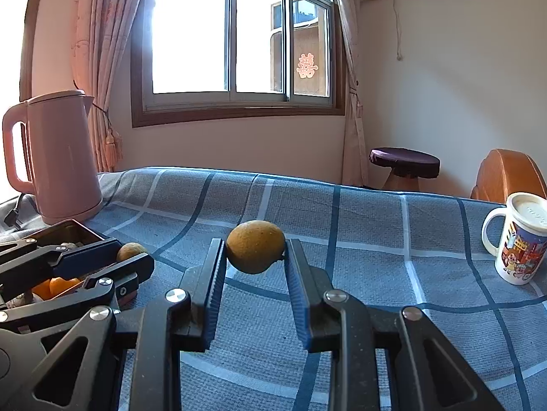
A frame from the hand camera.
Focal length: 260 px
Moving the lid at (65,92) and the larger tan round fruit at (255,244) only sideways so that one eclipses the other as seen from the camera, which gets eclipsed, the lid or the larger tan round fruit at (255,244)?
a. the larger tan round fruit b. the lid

b

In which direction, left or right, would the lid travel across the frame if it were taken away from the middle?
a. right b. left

b

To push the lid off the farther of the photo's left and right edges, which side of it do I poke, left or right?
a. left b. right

a

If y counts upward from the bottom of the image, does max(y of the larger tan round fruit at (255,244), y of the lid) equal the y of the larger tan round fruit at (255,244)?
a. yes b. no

b

